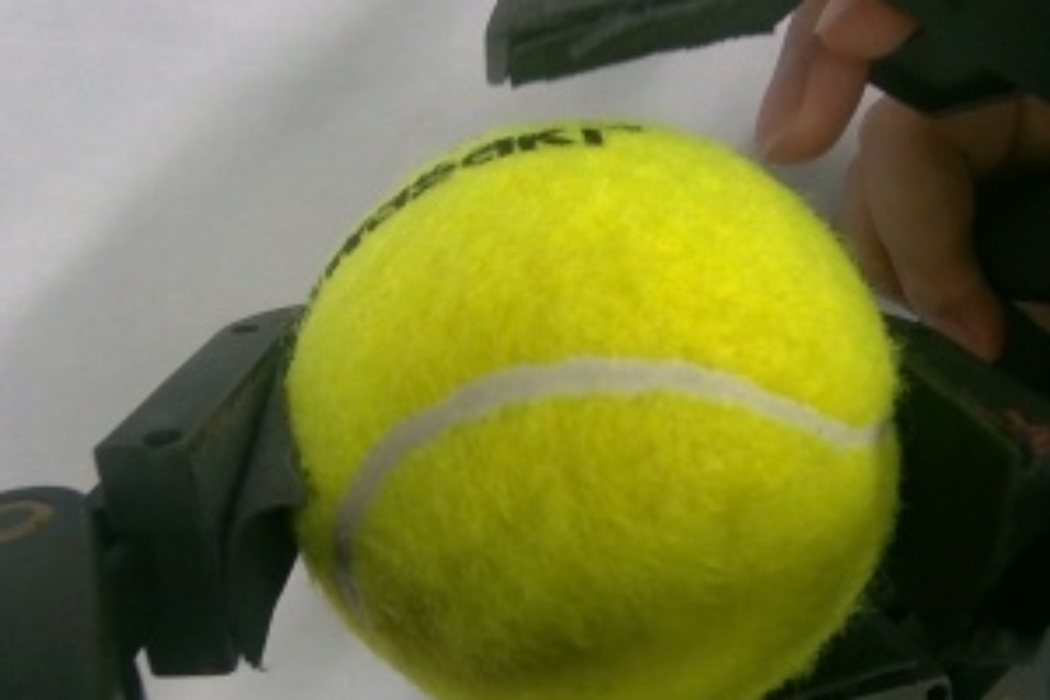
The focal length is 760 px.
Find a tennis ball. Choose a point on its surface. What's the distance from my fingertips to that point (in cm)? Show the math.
Where the fingertips would meet: at (572, 373), depth ≈ 10.8 cm
Tennis ball: at (593, 372), depth ≈ 5.5 cm
Forward = object depth − fingertip depth = 5.5 − 10.8 = -5.3 cm
Right of the fingertips ≈ -0.1 cm
Down from the fingertips ≈ 0.2 cm
Distance = √(forward² + right² + down²) = √((-5.3)² + (-0.1)² + 0.2²) = 5.3 cm
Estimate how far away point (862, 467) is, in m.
0.062
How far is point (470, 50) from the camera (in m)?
0.168
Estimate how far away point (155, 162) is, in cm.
15.0
